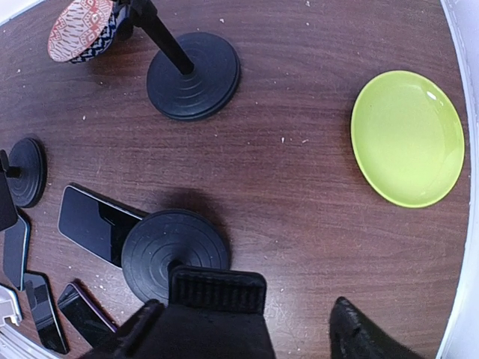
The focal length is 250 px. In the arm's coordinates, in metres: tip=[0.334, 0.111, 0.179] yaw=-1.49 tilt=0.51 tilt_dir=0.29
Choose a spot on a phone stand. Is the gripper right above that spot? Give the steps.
Phone stand: at (172, 238)
Where the gripper would land: (247, 313)
Gap right in the picture ≈ -0.090 m
Gap up in the picture ≈ 0.007 m
Picture right, in the arm's axes = (cos(yaw), sin(yaw)) = (cos(-1.49), sin(-1.49)) = (0.081, -0.997)
Picture up, in the arm's axes = (-sin(yaw), cos(yaw)) = (0.997, 0.081)
Move = gap right * picture right + gap up * picture up = -0.090 * (0.081, -0.997) + 0.007 * (0.997, 0.081) = (0.000, 0.090) m
New position = tip + move = (0.334, 0.111) + (0.000, 0.090) = (0.334, 0.201) m
Distance to move = sqrt(0.000^2 + 0.090^2) = 0.090 m
Lined up (within 0.02 m)? 0.090 >= 0.02, so no
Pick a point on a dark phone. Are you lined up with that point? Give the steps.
Dark phone: at (50, 333)
Where the gripper would land: (247, 313)
Gap right in the picture ≈ -0.358 m
Gap up in the picture ≈ -0.188 m
Picture right, in the arm's axes = (cos(yaw), sin(yaw)) = (cos(-1.49), sin(-1.49)) = (0.081, -0.997)
Picture up, in the arm's axes = (-sin(yaw), cos(yaw)) = (0.997, 0.081)
Move = gap right * picture right + gap up * picture up = -0.358 * (0.081, -0.997) + (-0.188) * (0.997, 0.081) = (-0.216, 0.342) m
New position = tip + move = (0.334, 0.111) + (-0.216, 0.342) = (0.118, 0.453) m
Distance to move = sqrt((-0.216)^2 + 0.342^2) = 0.404 m
Lined up (within 0.02 m)? 0.404 >= 0.02, so no
